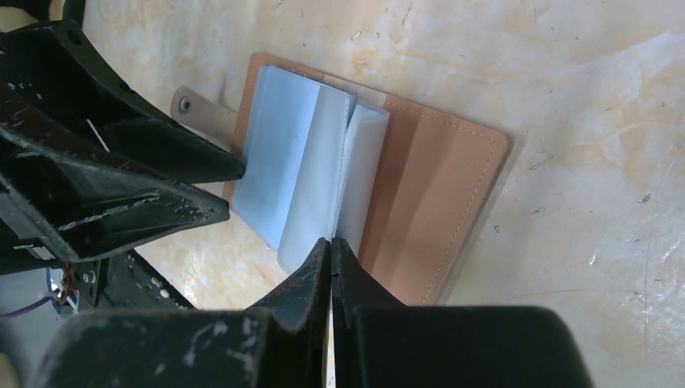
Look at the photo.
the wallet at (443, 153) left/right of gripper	right
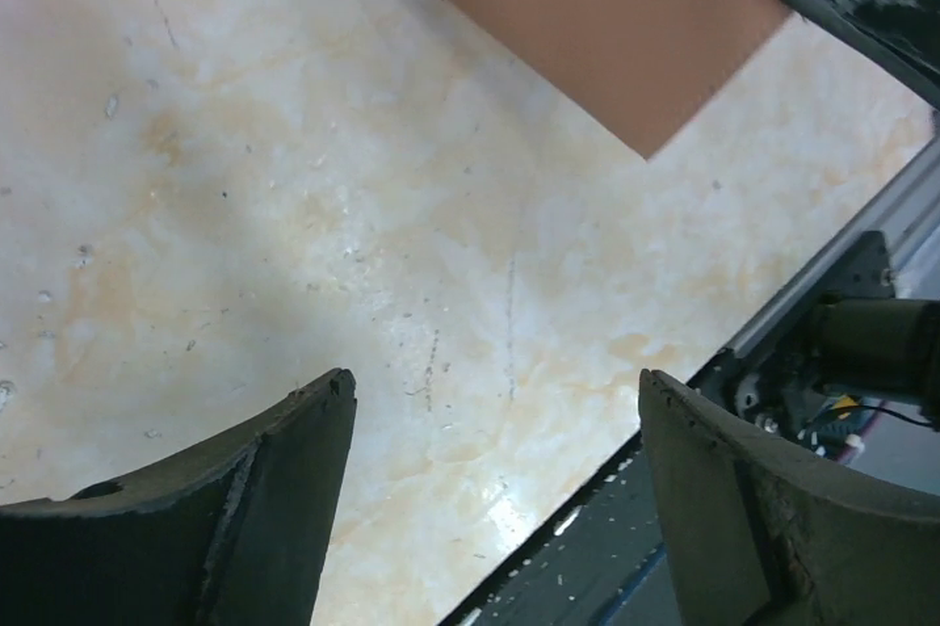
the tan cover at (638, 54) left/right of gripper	right
